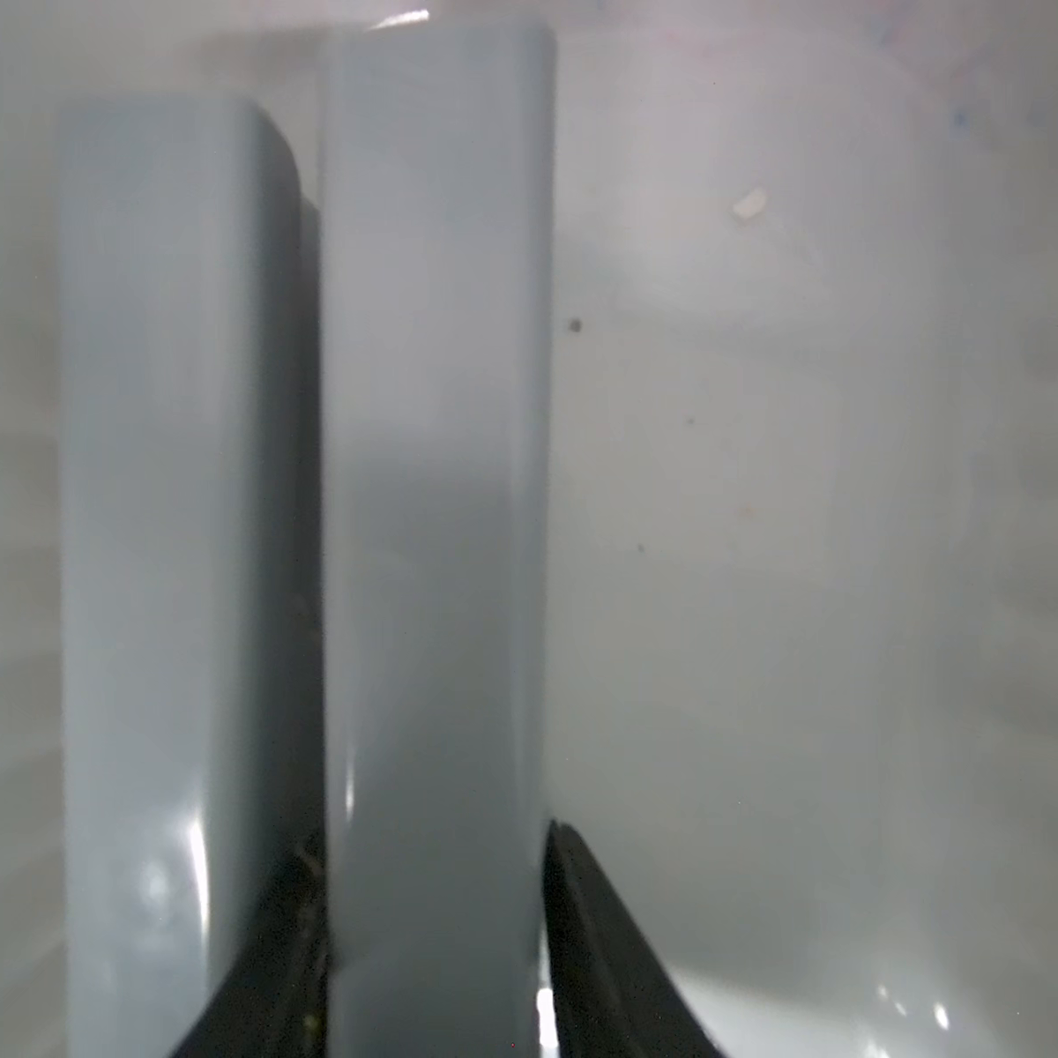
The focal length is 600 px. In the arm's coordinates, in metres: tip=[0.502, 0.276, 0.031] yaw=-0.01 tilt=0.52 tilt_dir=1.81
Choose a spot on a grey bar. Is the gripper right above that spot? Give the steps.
Grey bar: pixel (187, 666)
Going straight down, the gripper lands at: (445, 861)
Error right in the picture ≈ -0.028 m
Error up in the picture ≈ 0.033 m
Picture right, in the arm's axes = (cos(yaw), sin(yaw)) = (cos(-0.01), sin(-0.01)) = (1.000, -0.010)
Picture up, in the arm's axes = (-sin(yaw), cos(yaw)) = (0.010, 1.000)
Move = error right · picture right + error up · picture up = -0.028 · (1.000, -0.010) + 0.033 · (0.010, 1.000) = (-0.028, 0.033) m
Goal = tip + move = (0.502, 0.276) + (-0.028, 0.033) = (0.474, 0.309) m
Distance to move = √((-0.028)² + 0.033²) = 0.043 m
Lined up (within 0.02 m)? 0.043 ≥ 0.02, so no
